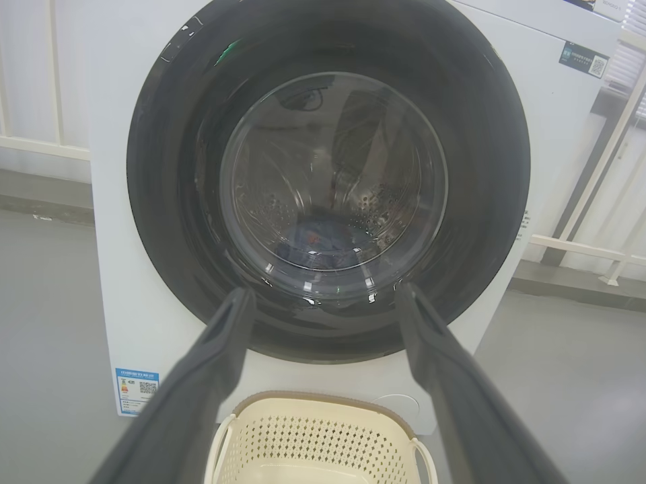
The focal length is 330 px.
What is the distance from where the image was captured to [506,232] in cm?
41.8

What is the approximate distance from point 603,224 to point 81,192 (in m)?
2.238

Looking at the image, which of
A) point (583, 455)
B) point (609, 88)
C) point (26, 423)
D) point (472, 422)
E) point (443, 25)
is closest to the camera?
point (472, 422)

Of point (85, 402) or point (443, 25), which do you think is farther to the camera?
point (85, 402)

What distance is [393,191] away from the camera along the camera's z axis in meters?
0.440

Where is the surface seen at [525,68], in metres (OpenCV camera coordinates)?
(0.240, -0.205, 0.377)

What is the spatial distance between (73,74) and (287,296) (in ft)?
3.735

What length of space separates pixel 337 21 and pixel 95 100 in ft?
0.888

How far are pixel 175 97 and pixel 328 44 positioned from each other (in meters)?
0.163

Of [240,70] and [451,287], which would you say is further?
[451,287]

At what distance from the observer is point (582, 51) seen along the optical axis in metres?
0.370

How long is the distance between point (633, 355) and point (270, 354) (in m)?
1.388

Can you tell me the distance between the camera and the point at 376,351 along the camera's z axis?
18.63 inches

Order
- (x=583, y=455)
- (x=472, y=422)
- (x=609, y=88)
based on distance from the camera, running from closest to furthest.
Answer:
(x=472, y=422) < (x=583, y=455) < (x=609, y=88)

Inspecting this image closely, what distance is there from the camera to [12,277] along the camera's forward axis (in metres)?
0.860

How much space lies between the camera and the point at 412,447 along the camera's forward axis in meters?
0.473

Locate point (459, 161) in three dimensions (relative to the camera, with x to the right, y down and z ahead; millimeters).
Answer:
(170, -99, 400)

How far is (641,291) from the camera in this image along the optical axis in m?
1.470

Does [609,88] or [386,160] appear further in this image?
[609,88]

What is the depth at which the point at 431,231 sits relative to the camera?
45.7cm

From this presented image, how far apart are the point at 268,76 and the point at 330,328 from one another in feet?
1.080

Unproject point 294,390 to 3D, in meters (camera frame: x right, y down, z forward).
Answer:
(-0.047, 0.254, 0.543)

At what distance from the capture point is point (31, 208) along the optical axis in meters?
1.128
